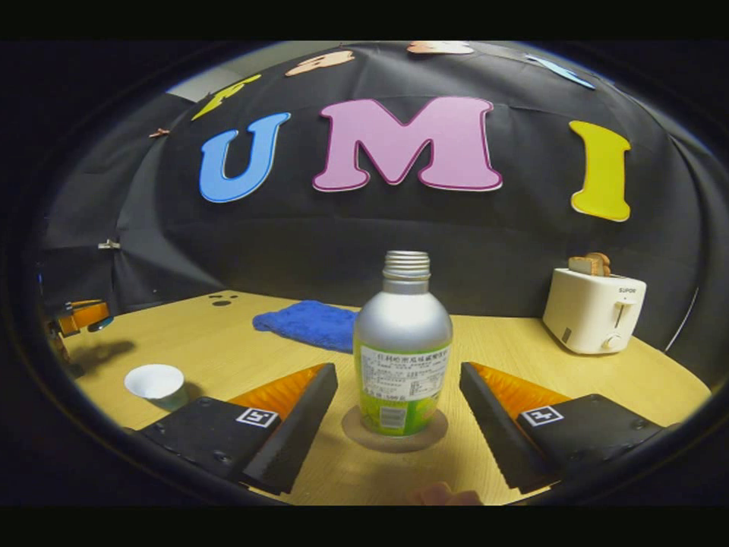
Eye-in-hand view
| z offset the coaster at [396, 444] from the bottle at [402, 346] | 1.4 inches |
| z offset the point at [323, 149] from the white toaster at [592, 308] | 8.7 inches |
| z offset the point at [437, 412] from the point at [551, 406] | 5.7 inches |
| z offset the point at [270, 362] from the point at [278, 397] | 8.7 inches |
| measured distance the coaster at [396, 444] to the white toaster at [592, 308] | 13.7 inches |
